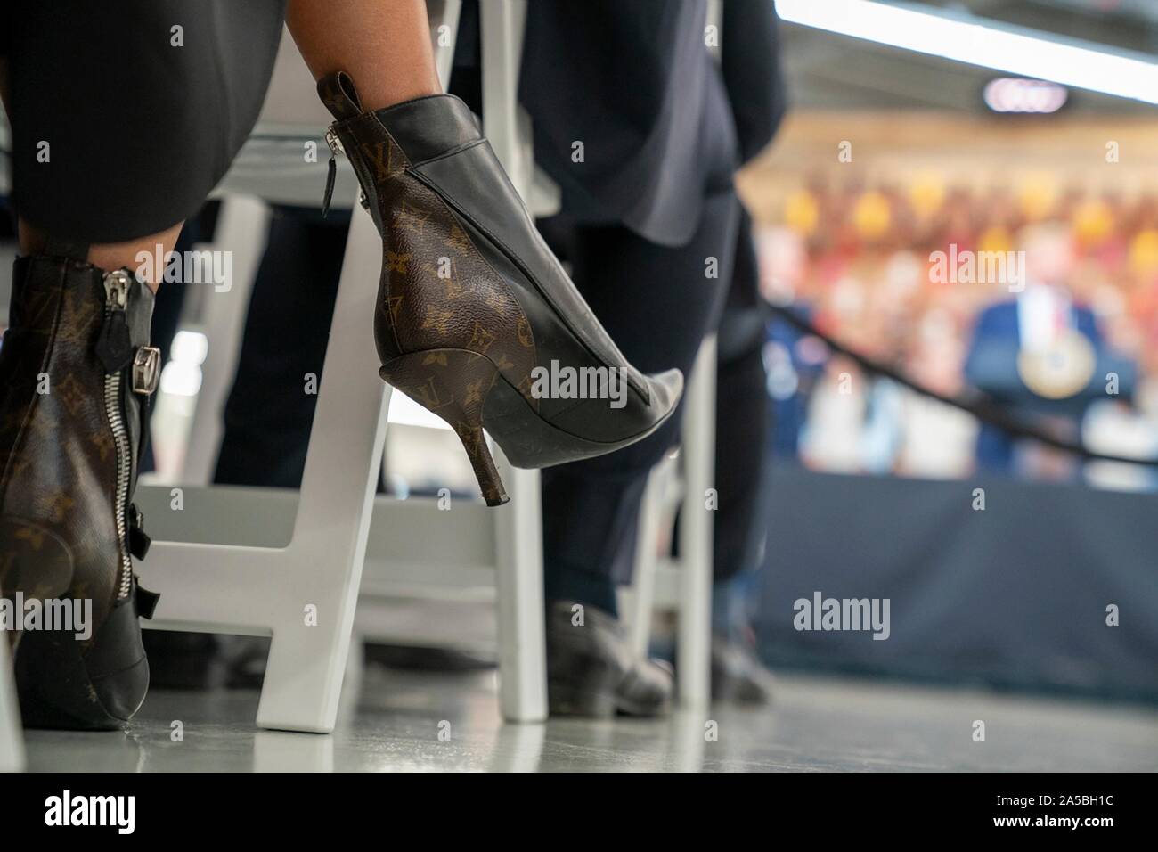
**Question:** Need depth of the white stool leg at (331, 508) from the camera. Give it in metres. A rough figure will do.
**Answer:** Approximately 1.2m.

**Question:** Depth of the chair leg at (698, 532) from the viewer (metres)? A rough figure will do.
**Answer:** I'd estimate 1.8m.

**Question:** What's the depth to point (6, 435) (metres)? A rough figure will do.
**Answer:** I'd say 1.0m.

**Question:** I'm trying to tell which is farther from the camera, point (265, 299) or point (225, 17).
**Answer:** That would be point (265, 299).

**Question:** Less than 0.66m between the lens and point (572, 679)? Reply YES or NO.
**Answer:** NO

